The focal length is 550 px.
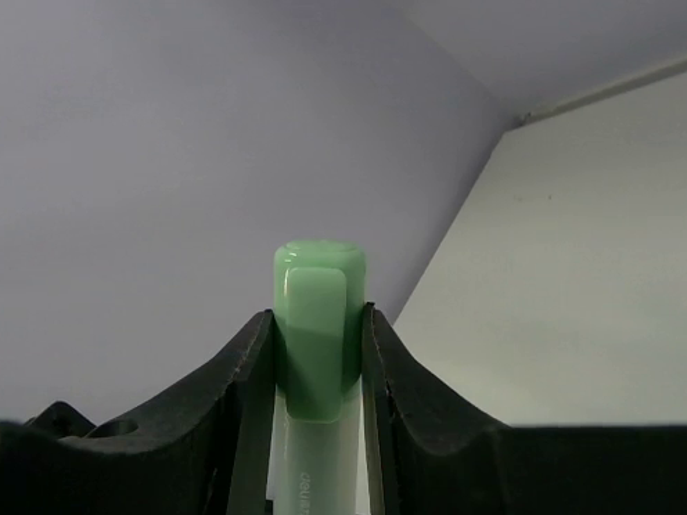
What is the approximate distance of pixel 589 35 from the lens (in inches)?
23.46

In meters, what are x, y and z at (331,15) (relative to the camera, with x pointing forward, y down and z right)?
(0.720, -0.320, -0.016)

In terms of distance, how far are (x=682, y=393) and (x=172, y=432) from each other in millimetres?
352

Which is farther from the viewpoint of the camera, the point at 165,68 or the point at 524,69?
the point at 524,69

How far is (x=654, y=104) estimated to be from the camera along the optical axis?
522 millimetres

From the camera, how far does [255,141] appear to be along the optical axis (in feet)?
2.252

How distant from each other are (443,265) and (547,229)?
174mm

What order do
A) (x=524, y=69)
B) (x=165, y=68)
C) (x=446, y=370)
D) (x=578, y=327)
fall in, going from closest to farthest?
(x=578, y=327)
(x=446, y=370)
(x=165, y=68)
(x=524, y=69)

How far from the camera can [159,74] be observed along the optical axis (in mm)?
651

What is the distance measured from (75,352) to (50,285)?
80 mm

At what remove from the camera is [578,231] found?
50.8 centimetres

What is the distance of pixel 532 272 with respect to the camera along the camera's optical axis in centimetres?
53.3

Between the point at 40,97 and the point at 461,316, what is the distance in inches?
20.81

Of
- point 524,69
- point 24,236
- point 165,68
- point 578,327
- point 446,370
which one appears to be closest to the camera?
point 578,327

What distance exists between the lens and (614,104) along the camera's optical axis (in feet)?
1.902

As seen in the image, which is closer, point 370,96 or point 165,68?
point 165,68

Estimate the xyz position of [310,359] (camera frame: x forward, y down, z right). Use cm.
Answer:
(13.6, 2.5, -0.8)

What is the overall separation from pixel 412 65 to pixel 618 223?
39.8 cm

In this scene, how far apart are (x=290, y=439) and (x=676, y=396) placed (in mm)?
292

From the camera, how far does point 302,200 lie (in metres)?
0.706

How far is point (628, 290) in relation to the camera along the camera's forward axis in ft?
1.367

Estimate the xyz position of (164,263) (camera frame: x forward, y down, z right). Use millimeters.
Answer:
(651, 7, -214)

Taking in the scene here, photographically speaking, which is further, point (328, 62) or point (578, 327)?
point (328, 62)
